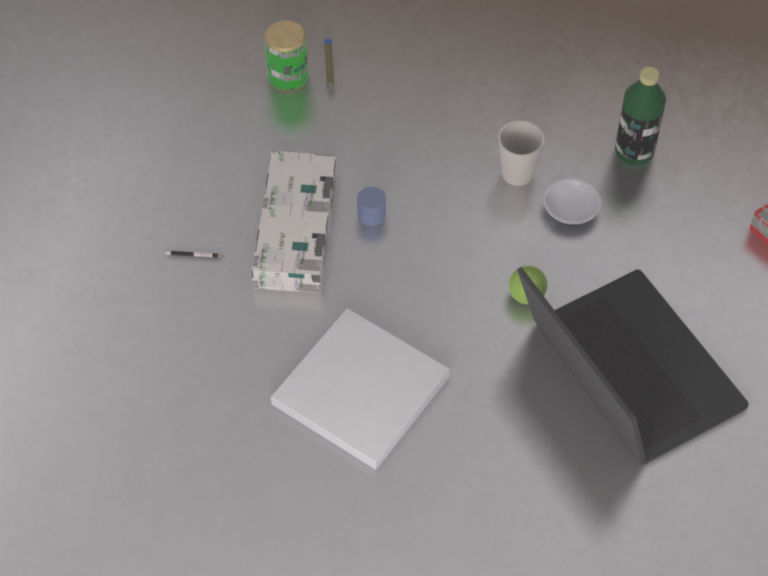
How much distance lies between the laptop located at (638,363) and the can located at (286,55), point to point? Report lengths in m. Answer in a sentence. In the real scene, the laptop located at (638,363) and the can located at (286,55) are separated by 0.8 m, point to point.
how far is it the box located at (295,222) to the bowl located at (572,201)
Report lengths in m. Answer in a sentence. The real-world distance between the box located at (295,222) and the bowl located at (572,201) is approximately 0.5 m.
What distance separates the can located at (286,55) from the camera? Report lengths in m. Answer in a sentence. Along the camera's viewing axis, the can located at (286,55) is 2.7 m out.
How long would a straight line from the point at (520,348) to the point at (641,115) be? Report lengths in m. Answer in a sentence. In the real scene, the point at (520,348) and the point at (641,115) are separated by 0.4 m, point to point.
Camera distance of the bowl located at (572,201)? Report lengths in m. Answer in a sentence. From the look of it, the bowl located at (572,201) is 2.7 m from the camera.
